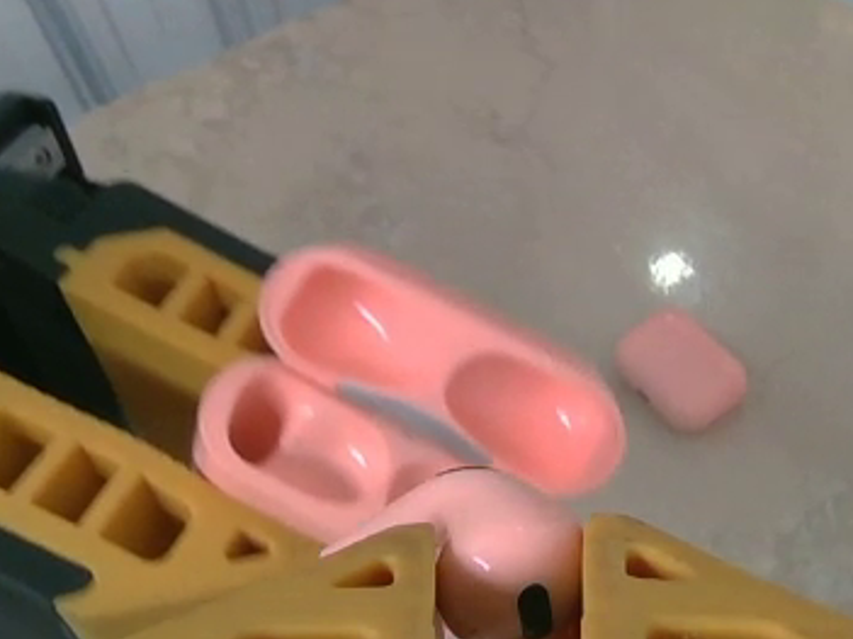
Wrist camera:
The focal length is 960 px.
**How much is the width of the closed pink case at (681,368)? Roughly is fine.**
Just about 6 cm.

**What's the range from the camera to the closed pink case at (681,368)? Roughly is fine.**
I'd estimate 45 cm.

